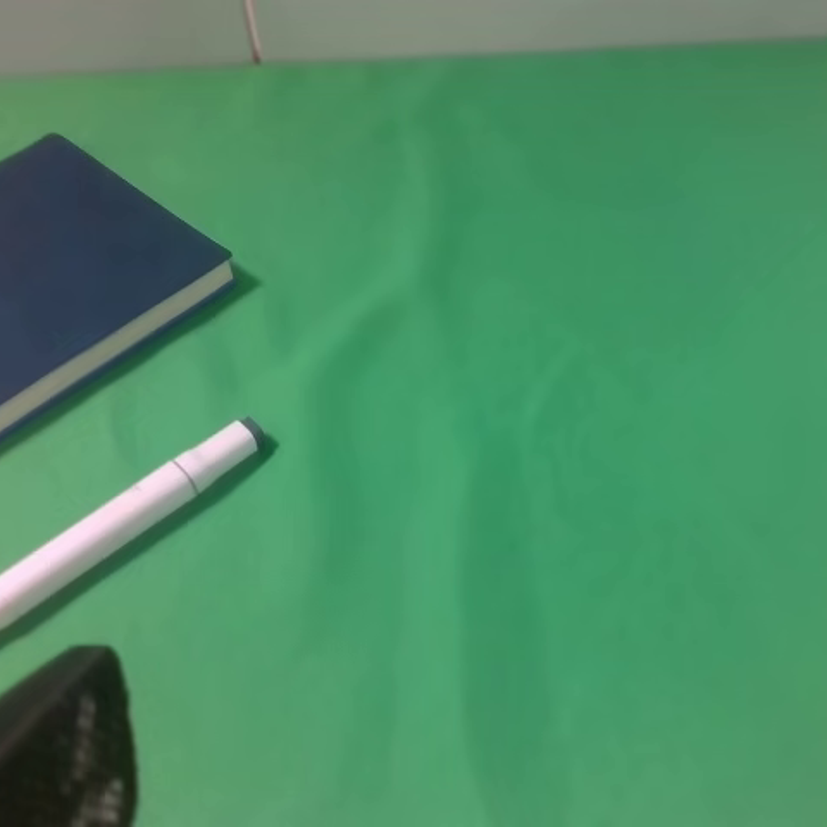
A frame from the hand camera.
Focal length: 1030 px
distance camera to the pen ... 40.8 centimetres
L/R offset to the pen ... left: 15.6 centimetres
